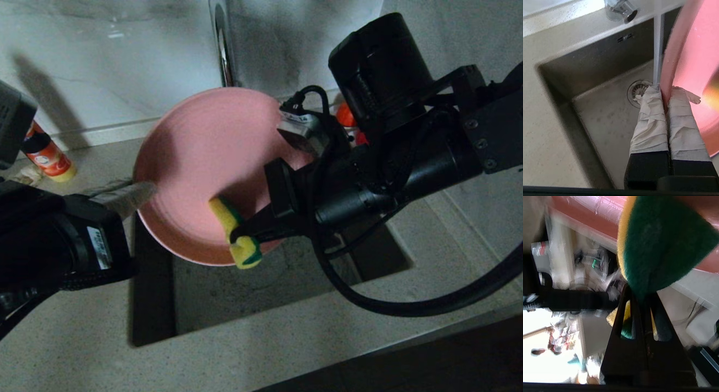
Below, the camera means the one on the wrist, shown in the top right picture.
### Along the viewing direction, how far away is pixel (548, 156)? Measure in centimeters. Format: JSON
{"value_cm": 35.9}

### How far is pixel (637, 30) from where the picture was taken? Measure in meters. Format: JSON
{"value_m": 0.529}

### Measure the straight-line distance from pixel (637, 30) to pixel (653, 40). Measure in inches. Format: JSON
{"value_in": 3.6}

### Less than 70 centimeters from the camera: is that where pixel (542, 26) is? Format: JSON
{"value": true}

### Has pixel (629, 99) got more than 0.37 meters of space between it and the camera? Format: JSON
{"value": true}

